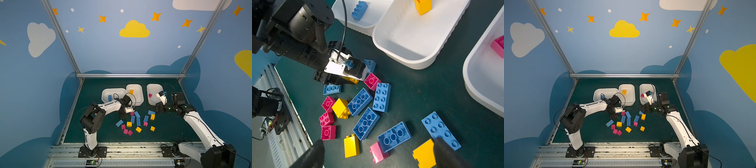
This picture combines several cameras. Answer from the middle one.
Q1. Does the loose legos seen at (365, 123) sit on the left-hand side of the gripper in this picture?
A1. Yes

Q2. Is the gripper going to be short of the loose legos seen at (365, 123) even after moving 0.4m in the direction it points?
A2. No

